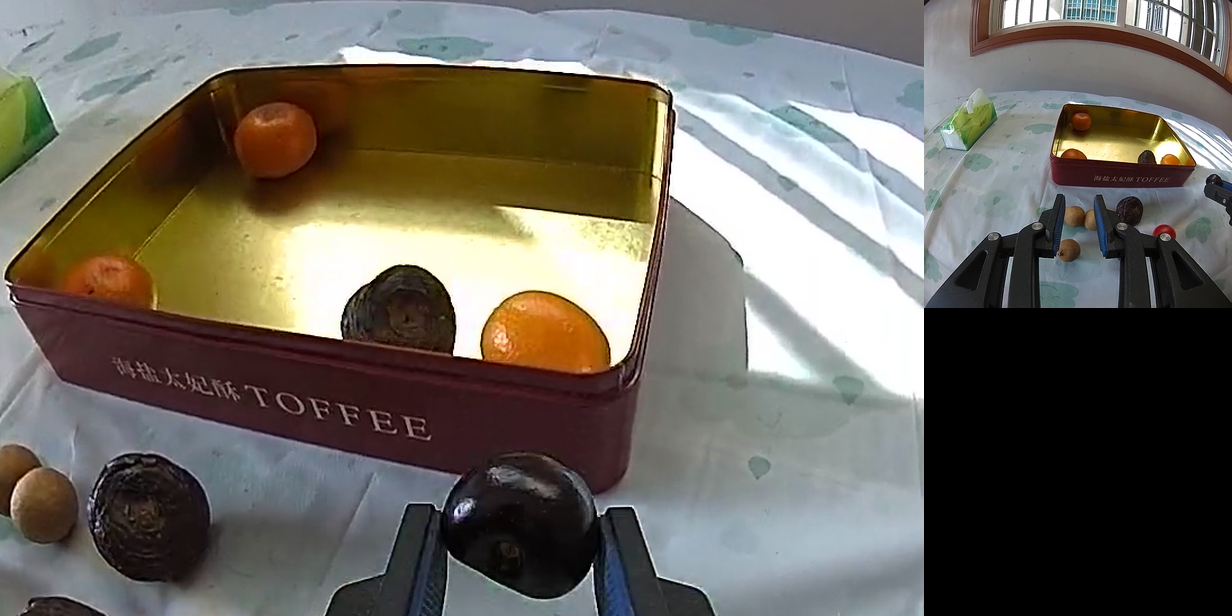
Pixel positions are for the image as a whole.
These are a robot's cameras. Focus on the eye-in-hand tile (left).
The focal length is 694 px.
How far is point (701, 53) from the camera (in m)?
0.420
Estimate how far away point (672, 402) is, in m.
0.224
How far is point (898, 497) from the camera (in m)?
0.192
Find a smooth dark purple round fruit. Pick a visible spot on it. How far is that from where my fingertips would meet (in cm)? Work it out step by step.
Where the fingertips would meet: at (525, 542), depth ≈ 12.9 cm
Smooth dark purple round fruit: at (522, 522), depth ≈ 10.9 cm
Forward = object depth − fingertip depth = 10.9 − 12.9 = -2.0 cm
Right of the fingertips ≈ -0.1 cm
Down from the fingertips ≈ -0.9 cm
Straight-line distance = √(forward² + right² + down²) = √((-2.0)² + (-0.1)² + (-0.9)²) = 2.2 cm
